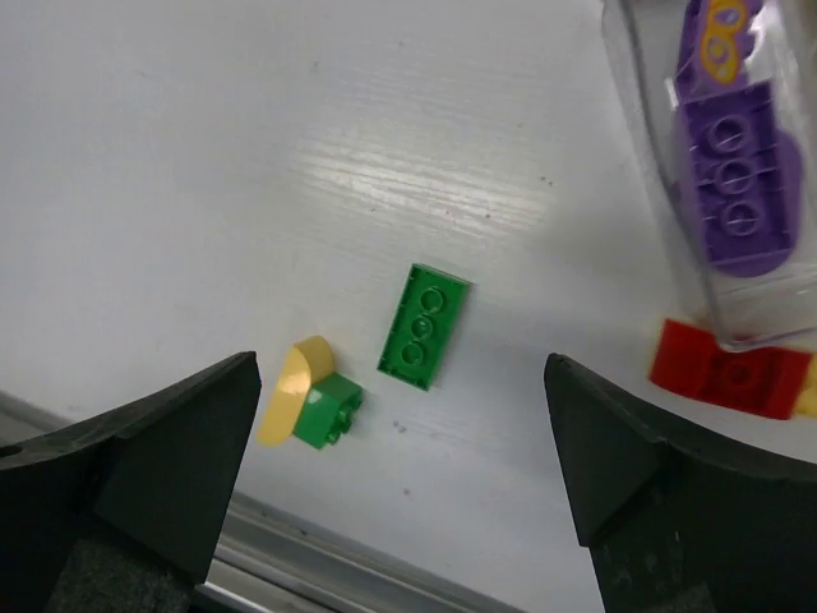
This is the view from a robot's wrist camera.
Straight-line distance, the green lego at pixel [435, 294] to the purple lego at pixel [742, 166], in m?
Approx. 0.148 meters

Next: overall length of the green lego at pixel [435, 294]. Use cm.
Approx. 6.4 centimeters

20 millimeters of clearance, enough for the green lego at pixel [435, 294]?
No

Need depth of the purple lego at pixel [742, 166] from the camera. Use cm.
Approx. 18.7 centimeters

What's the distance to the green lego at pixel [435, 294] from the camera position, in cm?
Approx. 27.0 centimeters

